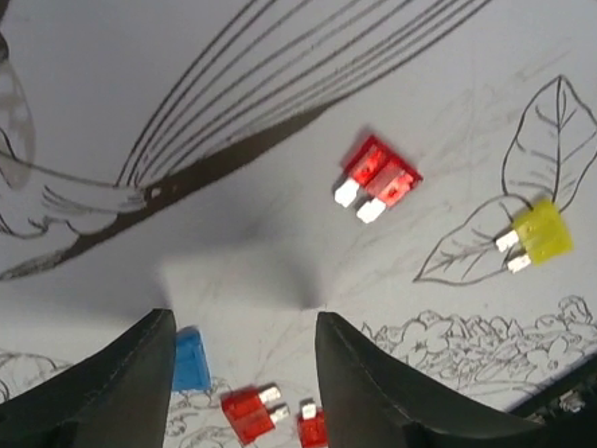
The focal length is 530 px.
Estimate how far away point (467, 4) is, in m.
0.12
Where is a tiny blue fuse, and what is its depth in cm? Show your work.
Pixel: (190, 366)
Edge pixels: (192, 328), (192, 389)
Apparent size = 389 − 328 = 61 px
Physical size ≈ 1.9 cm
Distance from the camera = focal length × physical size / apparent size = 530 × 1.9 / 61 = 16.5 cm
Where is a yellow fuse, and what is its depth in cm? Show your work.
Pixel: (539, 229)
Edge pixels: (501, 251), (562, 222)
Apparent size = √((562 − 501)² + (251 − 222)²) = 68 px
Physical size ≈ 1.9 cm
Distance from the camera = focal length × physical size / apparent size = 530 × 1.9 / 68 = 14.8 cm
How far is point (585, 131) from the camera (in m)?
0.14
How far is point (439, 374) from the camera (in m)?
0.18
